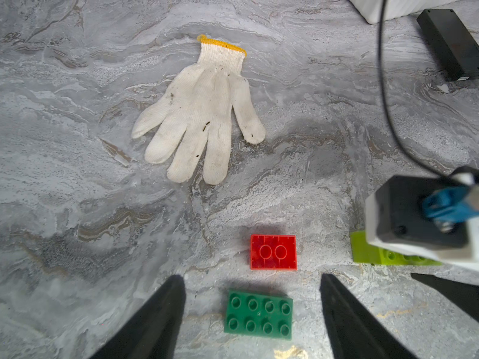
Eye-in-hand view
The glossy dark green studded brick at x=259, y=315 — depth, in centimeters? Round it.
19 cm
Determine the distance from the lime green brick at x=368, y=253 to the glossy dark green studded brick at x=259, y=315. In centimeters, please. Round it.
13 cm
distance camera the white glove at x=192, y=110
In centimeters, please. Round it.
27 cm
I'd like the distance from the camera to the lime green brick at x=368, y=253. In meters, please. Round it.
0.21 m
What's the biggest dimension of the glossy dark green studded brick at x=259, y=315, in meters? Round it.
0.06 m
